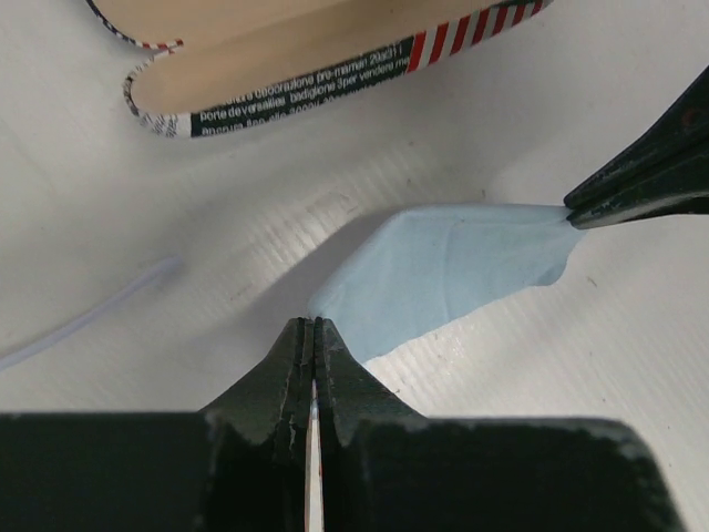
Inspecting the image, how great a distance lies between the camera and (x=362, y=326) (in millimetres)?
203

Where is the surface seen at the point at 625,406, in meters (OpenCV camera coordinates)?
(0.130, 0.068, 0.240)

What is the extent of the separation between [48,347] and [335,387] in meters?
0.14

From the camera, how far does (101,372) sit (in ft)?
0.58

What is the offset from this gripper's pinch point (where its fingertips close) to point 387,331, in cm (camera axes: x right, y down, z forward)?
(2.6, 0.8, 5.8)

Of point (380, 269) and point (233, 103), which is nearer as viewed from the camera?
point (233, 103)

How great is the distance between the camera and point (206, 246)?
0.615 feet

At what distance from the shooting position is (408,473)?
31 millimetres

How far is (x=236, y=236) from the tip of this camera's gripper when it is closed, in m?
0.06

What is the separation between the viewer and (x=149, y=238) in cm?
18.2

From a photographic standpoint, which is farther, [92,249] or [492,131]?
[492,131]

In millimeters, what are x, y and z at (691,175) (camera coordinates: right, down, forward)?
(83, -22, 124)

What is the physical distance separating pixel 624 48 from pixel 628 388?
0.530 ft

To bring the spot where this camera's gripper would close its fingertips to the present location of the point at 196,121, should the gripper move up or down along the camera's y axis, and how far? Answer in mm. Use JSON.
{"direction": "up", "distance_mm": 62}

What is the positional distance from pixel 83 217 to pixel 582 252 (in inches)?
8.50

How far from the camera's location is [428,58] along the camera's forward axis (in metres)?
0.16

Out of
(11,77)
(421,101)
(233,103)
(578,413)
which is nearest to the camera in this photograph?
(233,103)

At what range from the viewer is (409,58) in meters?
0.15

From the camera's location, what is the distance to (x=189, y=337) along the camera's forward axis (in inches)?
7.35

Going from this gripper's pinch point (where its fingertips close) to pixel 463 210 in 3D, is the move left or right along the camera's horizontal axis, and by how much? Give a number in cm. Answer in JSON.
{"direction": "right", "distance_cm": 5.6}

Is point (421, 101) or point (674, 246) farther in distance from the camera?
point (674, 246)

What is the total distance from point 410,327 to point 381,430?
0.586ft

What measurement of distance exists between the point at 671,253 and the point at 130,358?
0.832 feet

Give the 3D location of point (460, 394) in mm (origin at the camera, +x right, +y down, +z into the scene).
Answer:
(47, 57, 217)

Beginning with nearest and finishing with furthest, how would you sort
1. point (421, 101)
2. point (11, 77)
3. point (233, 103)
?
1. point (233, 103)
2. point (11, 77)
3. point (421, 101)

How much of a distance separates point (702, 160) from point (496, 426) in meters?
0.12

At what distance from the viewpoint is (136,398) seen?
7.16 inches
